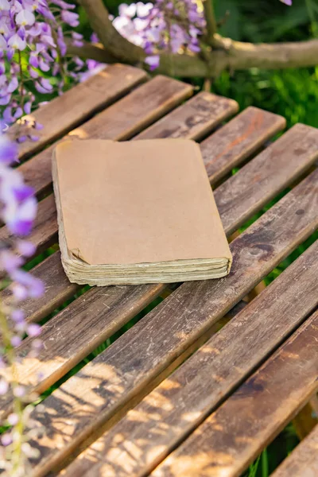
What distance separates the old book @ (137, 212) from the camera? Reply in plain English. About 98.0 cm.
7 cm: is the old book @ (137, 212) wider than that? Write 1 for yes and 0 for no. 1
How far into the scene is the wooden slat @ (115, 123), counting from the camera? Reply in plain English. 113.7 cm or so.
